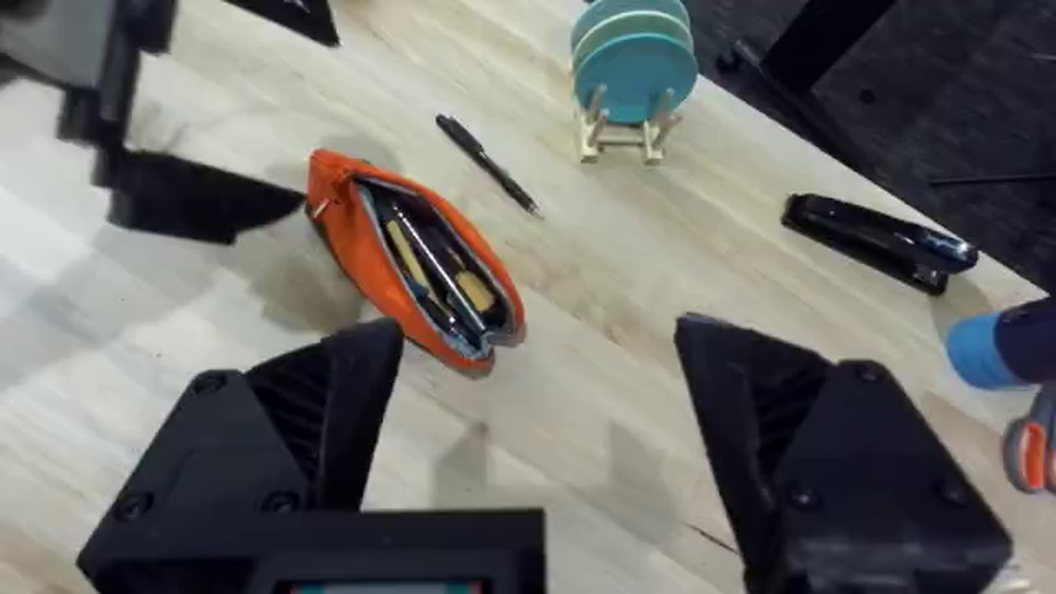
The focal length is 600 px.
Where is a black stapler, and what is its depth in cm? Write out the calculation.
Location: (873, 243)
Edges: (792, 195), (958, 272)
Apparent span = √((958 - 792)² + (272 - 195)²) = 183 px
Real span ≈ 17.2 cm
Depth = focal length · real span / apparent span = 600 · 17.2 / 183 = 56.4 cm
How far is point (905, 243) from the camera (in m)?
0.584
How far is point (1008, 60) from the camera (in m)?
1.897
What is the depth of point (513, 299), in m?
0.471
